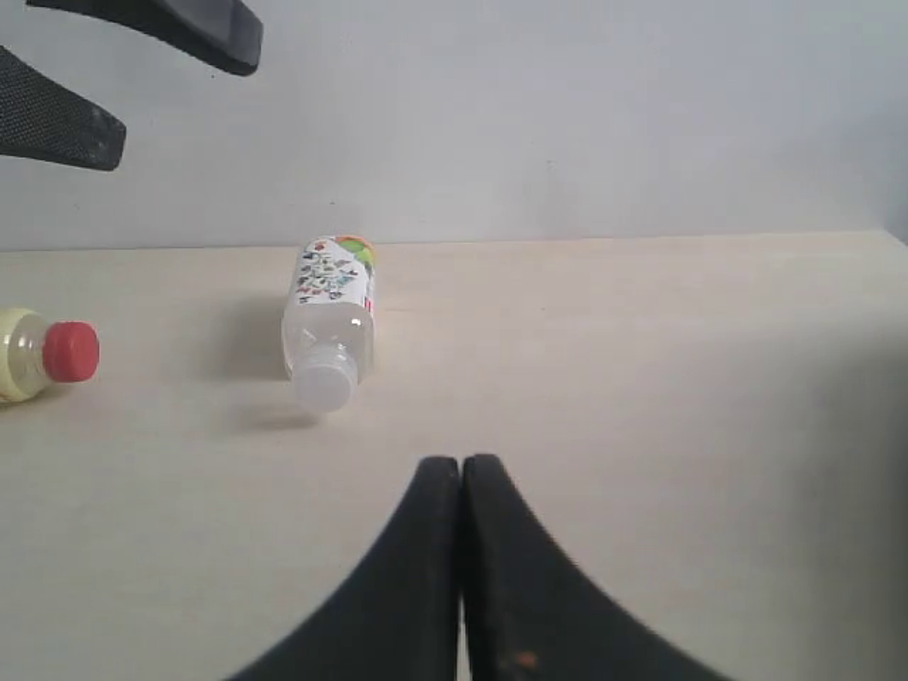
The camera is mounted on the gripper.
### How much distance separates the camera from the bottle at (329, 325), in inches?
17.6 inches.

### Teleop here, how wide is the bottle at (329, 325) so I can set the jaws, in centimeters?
5.7 centimeters.

